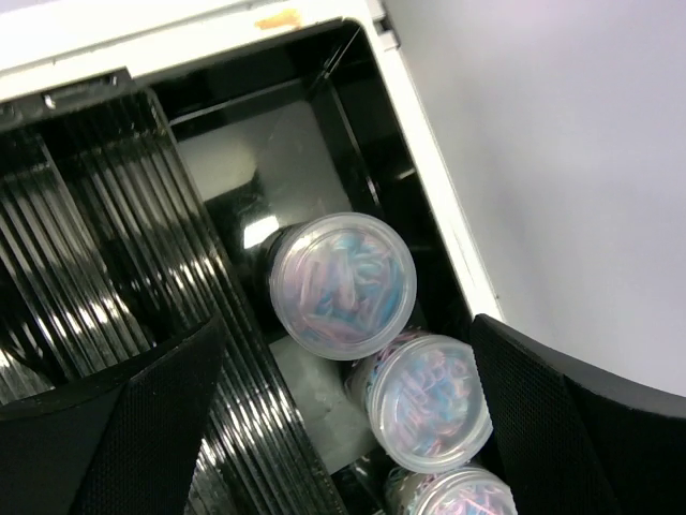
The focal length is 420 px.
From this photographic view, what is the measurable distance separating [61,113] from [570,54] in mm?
183

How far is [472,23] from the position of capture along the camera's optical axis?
0.20 meters

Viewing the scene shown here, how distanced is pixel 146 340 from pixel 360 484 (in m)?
0.13

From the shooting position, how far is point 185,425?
0.373 feet

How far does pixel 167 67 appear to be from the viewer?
0.15m

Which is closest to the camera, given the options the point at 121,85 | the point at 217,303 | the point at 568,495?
the point at 568,495

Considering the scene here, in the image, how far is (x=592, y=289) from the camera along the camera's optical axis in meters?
0.20

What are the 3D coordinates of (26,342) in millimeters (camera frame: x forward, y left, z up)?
(170, 133, -32)

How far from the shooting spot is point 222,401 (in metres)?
0.20

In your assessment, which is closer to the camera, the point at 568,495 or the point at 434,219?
the point at 568,495

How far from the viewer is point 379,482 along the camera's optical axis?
232 millimetres

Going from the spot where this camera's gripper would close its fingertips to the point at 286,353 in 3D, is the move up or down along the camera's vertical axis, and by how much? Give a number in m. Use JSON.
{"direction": "down", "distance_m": 0.026}

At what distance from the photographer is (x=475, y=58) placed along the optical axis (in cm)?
20.5

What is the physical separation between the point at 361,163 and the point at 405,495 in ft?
0.55

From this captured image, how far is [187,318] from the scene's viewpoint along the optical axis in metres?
0.19

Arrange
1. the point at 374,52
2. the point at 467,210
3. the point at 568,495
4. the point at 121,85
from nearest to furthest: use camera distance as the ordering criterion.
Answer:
the point at 568,495, the point at 121,85, the point at 374,52, the point at 467,210

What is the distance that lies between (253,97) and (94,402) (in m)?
0.16

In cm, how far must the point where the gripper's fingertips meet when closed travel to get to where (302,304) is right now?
2.7

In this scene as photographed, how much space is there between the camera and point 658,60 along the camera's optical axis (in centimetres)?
13.6

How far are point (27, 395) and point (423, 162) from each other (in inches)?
7.71

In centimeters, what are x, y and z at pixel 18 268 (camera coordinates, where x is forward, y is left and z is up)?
(16.7, 13.4, -0.2)

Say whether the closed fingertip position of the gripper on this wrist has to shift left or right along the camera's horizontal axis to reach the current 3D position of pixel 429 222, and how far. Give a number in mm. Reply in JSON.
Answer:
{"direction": "right", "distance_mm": 37}

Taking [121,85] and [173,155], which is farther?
[173,155]

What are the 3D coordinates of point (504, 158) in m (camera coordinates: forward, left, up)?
(0.218, -0.079, 0.055)

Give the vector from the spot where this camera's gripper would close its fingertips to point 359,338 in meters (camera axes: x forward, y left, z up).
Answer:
(0.028, -0.005, -0.013)

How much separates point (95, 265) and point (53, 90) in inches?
2.86
